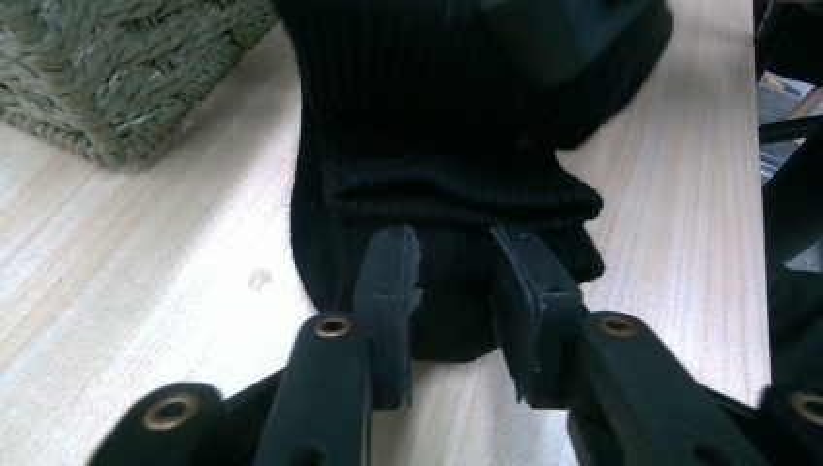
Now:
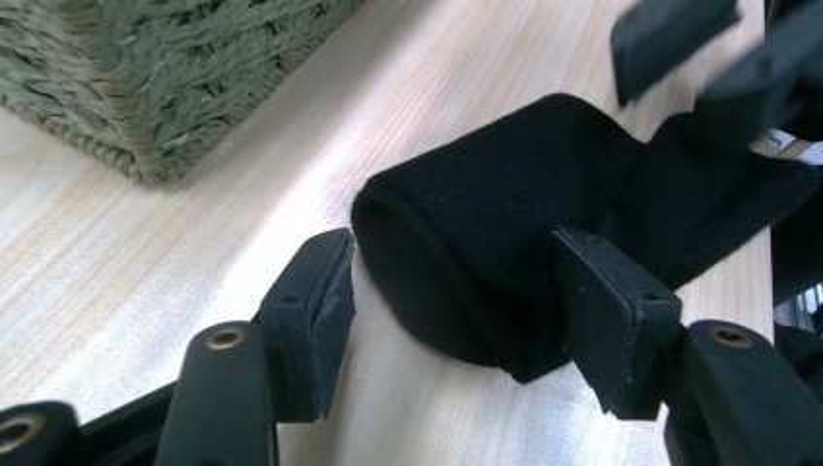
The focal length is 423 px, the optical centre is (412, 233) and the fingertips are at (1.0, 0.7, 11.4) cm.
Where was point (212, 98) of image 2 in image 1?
[162, 75]
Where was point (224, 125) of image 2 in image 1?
[180, 103]
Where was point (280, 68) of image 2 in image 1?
[235, 45]
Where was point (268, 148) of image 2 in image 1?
[229, 123]
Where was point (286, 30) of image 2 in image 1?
[233, 3]
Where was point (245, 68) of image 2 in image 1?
[195, 45]
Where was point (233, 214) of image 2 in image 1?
[196, 188]
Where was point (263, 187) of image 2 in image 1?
[225, 160]
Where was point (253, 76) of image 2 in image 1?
[205, 52]
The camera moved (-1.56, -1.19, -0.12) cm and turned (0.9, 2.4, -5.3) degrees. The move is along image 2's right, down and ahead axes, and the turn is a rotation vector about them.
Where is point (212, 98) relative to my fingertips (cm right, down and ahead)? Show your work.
Same point in image 1: (162, 75)
Lens distortion: small
With the camera's turn undone = (162, 75) rotated by (-0.9, -2.4, 5.3) degrees = (155, 55)
Parallax in x = 155 − 212 = -57 px
Pixels from centre = 155 − 412 = -257 px
Depth = (focal length × move right − pixels from centre × move ahead) ÷ parallax = (423 × (-1.56) − (-257) × (-0.12)) ÷ (-57) = (-659.88 − 30.84) ÷ (-57) = -690.72 ÷ (-57) = 12.1 cm
Right of the camera = (x − centre x) × depth ÷ focal length = (212 − 412) × 12.1 ÷ 423 = -5.7 cm
Down from the camera = (y − centre y) × depth ÷ focal length = (98 − 233) × 12.1 ÷ 423 = -3.9 cm
Offset = (right, down, depth) − fingertips = (-5.7, -3.9, 12.1) − (1.0, 0.7, 11.4) = (-6.7, -4.6, 0.7) cm
Between the fingers? no
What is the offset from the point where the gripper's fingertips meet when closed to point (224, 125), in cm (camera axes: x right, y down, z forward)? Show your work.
Same point in image 1: (180, 103)
Lens distortion: small
With the camera's turn undone = (180, 103) rotated by (-0.9, -2.4, 5.3) degrees = (171, 85)
Parallax in x = 171 − 224 = -53 px
Pixels from centre = 171 − 412 = -241 px
Depth = (focal length × move right − pixels from centre × move ahead) ÷ parallax = (423 × (-1.56) − (-241) × (-0.12)) ÷ (-53) = (-659.88 − 28.92) ÷ (-53) = -688.8 ÷ (-53) = 13.0 cm
Right of the camera = (x − centre x) × depth ÷ focal length = (224 − 412) × 13.0 ÷ 423 = -5.8 cm
Down from the camera = (y − centre y) × depth ÷ focal length = (125 − 233) × 13.0 ÷ 423 = -3.3 cm
Offset = (right, down, depth) − fingertips = (-5.8, -3.3, 13.0) − (1.0, 0.7, 11.4) = (-6.8, -4.0, 1.6) cm
Between the fingers? no
